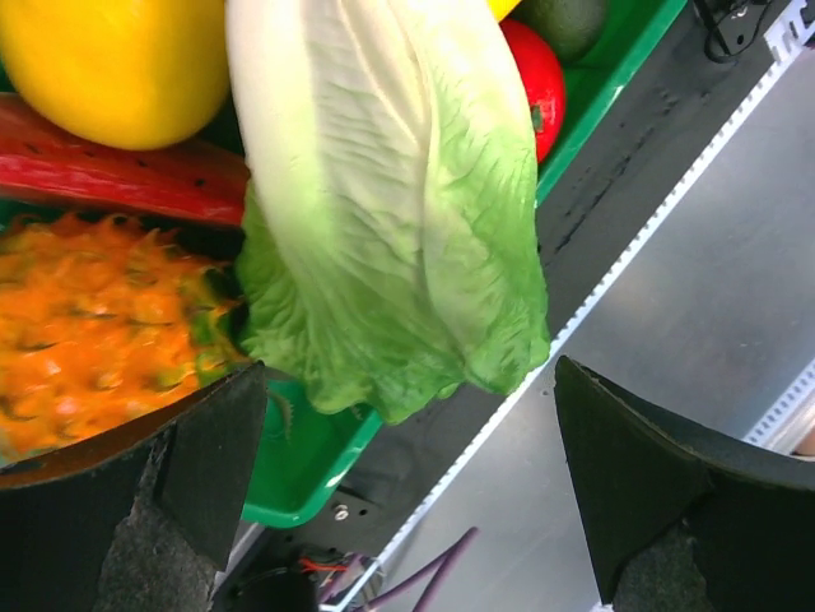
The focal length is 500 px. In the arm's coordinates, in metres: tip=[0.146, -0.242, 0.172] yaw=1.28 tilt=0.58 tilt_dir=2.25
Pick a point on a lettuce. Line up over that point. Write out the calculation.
Lettuce: at (389, 268)
Going straight down, the gripper lands at: (381, 331)
Gap right in the image ≈ 0.002 m
Gap up in the image ≈ 0.025 m
Image right, in the arm's axes = (cos(yaw), sin(yaw)) = (cos(1.28), sin(1.28)) = (0.287, 0.958)
Image up, in the arm's axes = (-sin(yaw), cos(yaw)) = (-0.958, 0.287)
Move = gap right × image right + gap up × image up = 0.002 × (0.287, 0.958) + 0.025 × (-0.958, 0.287) = (-0.023, 0.009) m
Target = tip + move = (0.146, -0.242) + (-0.023, 0.009) = (0.123, -0.233) m
Distance to move = √((-0.023)² + 0.009²) = 0.025 m
Lined up to begin with (within 0.02 m)? 0.025 ≥ 0.02, so no
